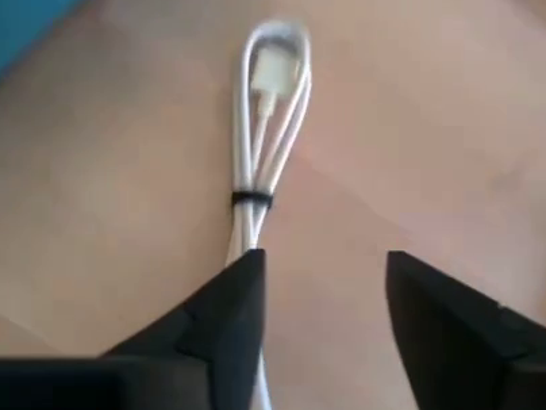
| true distance the spot at (533, 125) to the spot at (437, 39) | 50 mm |
| the spot at (496, 390) observed depth | 61 mm |
| the spot at (22, 118) distance from viewpoint | 133 mm |
| greater camera distance (the spot at (533, 125), the spot at (454, 324)) | the spot at (533, 125) |
| the spot at (253, 349) depth from viewpoint | 91 mm |
| the spot at (541, 282) distance from viewpoint | 155 mm |
| distance camera to the spot at (437, 39) | 166 mm |
